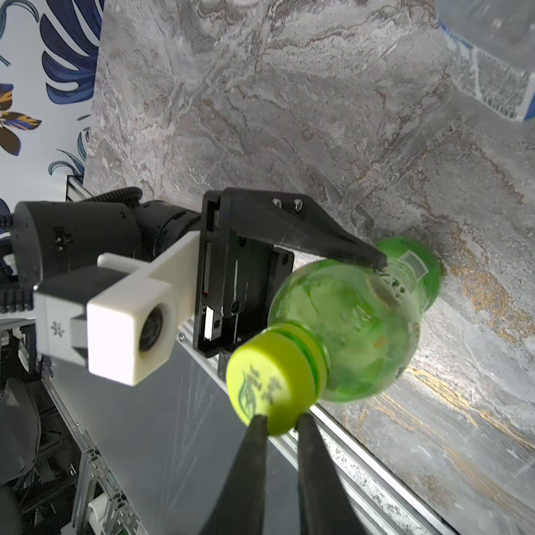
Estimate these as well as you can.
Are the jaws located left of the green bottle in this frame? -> yes
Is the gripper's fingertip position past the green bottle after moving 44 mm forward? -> yes
